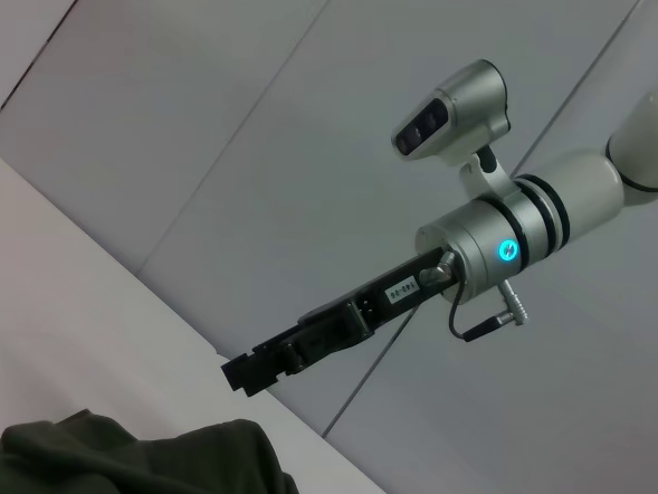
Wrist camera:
Let me know the depth of pixel x=239, y=70.
[a] 102.6 cm
[b] 152.1 cm
a

Check whether the distance from the camera to pixel x=49, y=222 is below 200 cm.
[a] Yes
[b] No
a

Judging from the image, how far is pixel x=178, y=64 from pixel x=49, y=222?
[a] 16.0 cm
[b] 8.3 cm
[c] 30.8 cm
[d] 4.3 cm
c

distance camera pixel x=55, y=404
[a] 106.0 cm
[b] 25.3 cm
[c] 51.7 cm
[d] 217.1 cm
c

How far is pixel x=266, y=106 from where the picture was taken?
[a] 100.6 cm
[b] 56.2 cm
a

Can you tell if pixel x=178, y=64 is more than 50 cm away from the camera?
[a] Yes
[b] No
a

Depth reading at pixel x=494, y=420?
[a] 50.7 cm
[b] 84.6 cm
b

